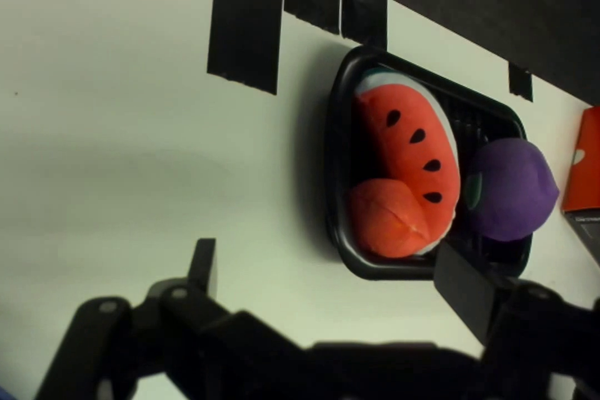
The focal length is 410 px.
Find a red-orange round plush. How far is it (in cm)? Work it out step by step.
Position in the image: (383, 219)
Opposite edges: (379, 178), (397, 258)
Apparent size = √((397 − 379)² + (258 − 178)²) = 82 px
Real size ≈ 5.1 cm
Depth = focal length × real size / apparent size = 410 × 5.1 / 82 = 25.5 cm
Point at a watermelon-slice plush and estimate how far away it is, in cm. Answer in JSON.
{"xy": [425, 145], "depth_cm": 25.9}
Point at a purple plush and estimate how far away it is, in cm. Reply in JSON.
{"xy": [511, 191], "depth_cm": 31.6}
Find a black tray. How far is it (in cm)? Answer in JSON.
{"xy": [340, 166], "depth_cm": 24.7}
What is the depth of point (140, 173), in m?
0.209
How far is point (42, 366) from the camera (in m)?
0.180
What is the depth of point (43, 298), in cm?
18.2
